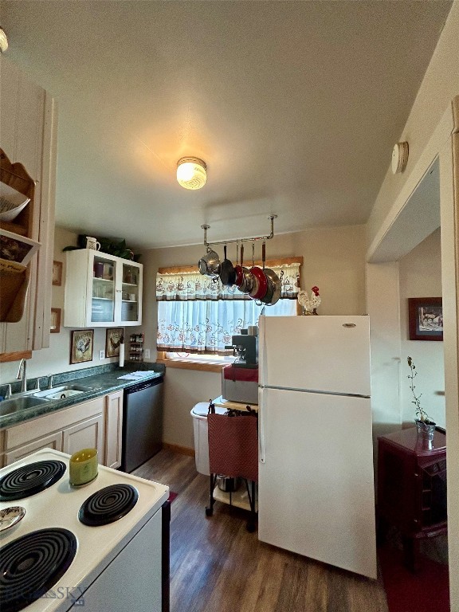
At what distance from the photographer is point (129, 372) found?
9.39 ft

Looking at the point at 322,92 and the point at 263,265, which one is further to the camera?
the point at 263,265

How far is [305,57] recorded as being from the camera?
2.51 ft

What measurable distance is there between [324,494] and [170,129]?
2.15 meters

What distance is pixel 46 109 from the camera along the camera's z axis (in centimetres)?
72

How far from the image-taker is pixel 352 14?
653 mm

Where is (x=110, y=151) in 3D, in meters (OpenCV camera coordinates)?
(-0.60, -0.77, 1.22)

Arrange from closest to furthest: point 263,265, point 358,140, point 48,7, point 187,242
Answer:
point 48,7 < point 358,140 < point 263,265 < point 187,242

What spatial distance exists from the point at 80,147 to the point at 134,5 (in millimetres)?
724

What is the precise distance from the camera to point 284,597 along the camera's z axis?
132 centimetres

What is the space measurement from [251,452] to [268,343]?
81 cm

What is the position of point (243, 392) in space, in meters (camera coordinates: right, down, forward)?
(0.11, 0.69, 1.95)

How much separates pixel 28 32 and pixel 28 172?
1.44 feet

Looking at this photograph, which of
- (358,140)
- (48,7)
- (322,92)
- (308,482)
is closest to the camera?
(48,7)

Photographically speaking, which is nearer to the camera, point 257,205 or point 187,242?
point 257,205

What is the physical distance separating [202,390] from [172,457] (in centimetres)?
80

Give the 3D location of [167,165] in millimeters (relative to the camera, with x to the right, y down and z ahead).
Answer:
(-334, -760, 1316)

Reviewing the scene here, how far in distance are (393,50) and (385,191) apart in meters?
0.83

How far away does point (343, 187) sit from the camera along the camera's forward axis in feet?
5.13

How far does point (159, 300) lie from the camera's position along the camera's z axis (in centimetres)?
293

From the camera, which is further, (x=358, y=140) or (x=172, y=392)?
(x=172, y=392)

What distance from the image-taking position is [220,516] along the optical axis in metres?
1.88

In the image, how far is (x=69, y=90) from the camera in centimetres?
89
